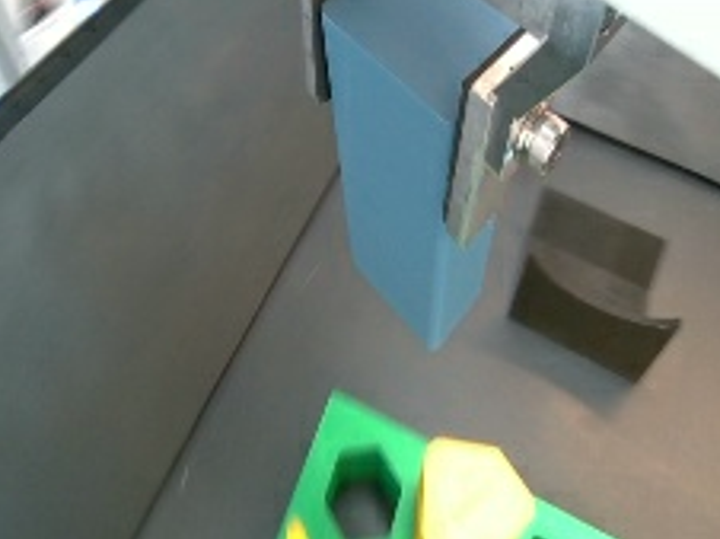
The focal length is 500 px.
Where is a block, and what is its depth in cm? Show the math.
Pixel: (473, 505)
Opposite edges: (418, 526), (527, 526)
Apparent span = 527 − 418 = 109 px
True span ≈ 6.2 cm
Depth = focal length × true span / apparent span = 500 × 6.2 / 109 = 28.4 cm
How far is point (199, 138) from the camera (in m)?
0.430
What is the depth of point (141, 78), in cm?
40.0
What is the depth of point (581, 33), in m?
0.095
